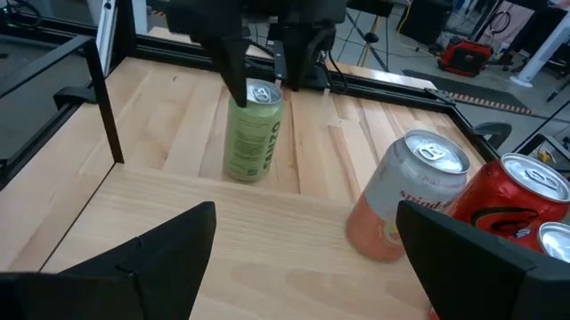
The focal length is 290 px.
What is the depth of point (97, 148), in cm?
37.8
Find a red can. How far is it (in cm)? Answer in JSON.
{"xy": [512, 204], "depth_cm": 22.2}
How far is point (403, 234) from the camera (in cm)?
10.2
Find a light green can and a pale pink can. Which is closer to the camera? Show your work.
Light green can: pixel (253, 138), depth: about 33.2 cm
Pale pink can: pixel (385, 197), depth: about 24.9 cm
Comparison: 24.9 < 33.2
Closer to the camera: pale pink can
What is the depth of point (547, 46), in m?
3.69
